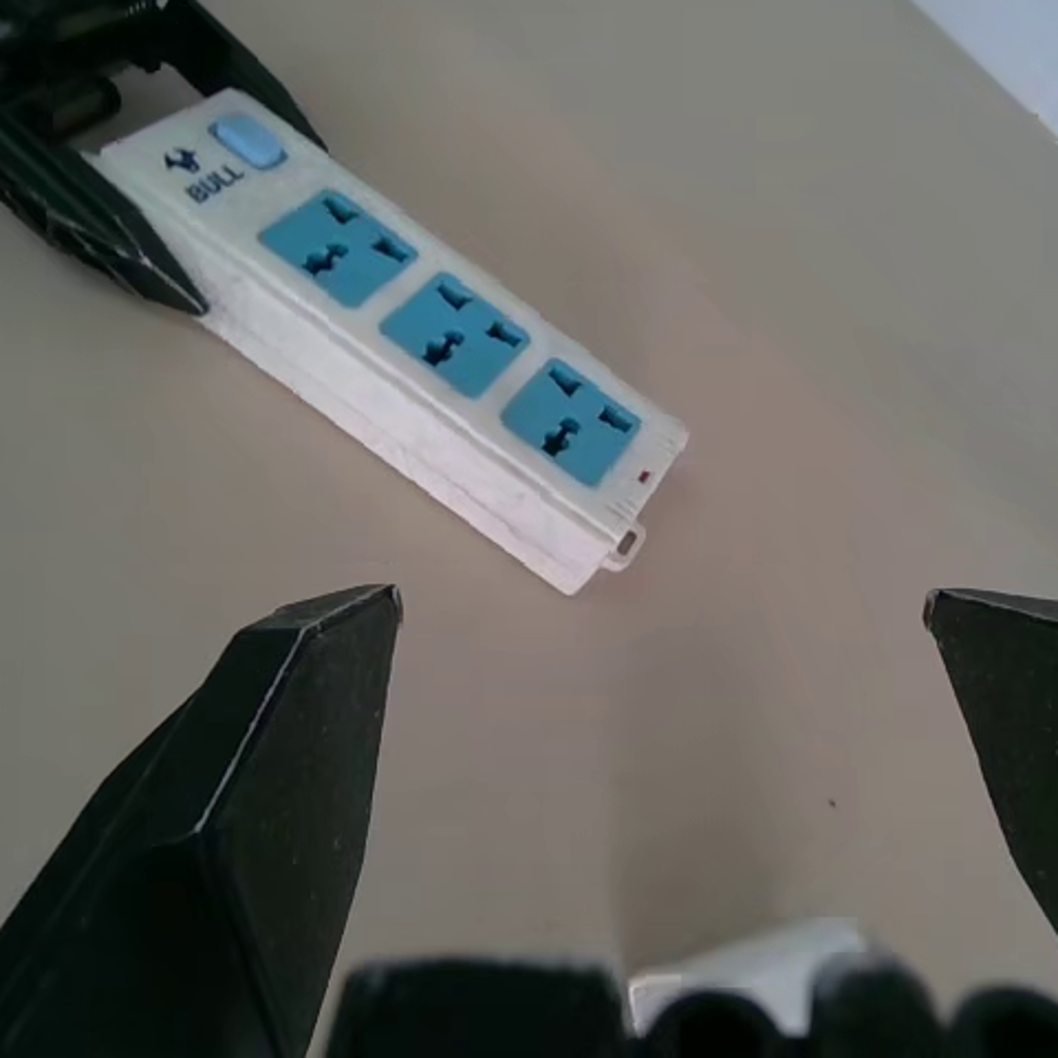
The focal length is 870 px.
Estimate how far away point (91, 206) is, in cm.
22.1
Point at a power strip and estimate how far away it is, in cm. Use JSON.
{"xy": [329, 287], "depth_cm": 23.9}
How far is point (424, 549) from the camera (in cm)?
26.0
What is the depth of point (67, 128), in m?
0.259
